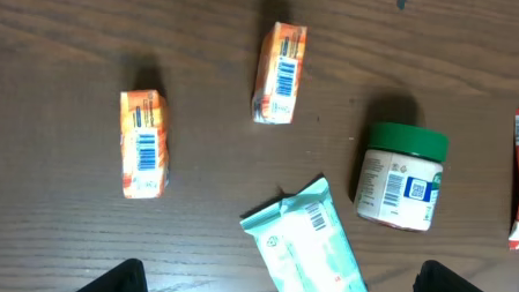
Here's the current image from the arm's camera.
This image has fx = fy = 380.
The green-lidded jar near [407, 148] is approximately 6.4 cm in width.
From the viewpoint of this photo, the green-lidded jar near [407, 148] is 30.4 cm away.
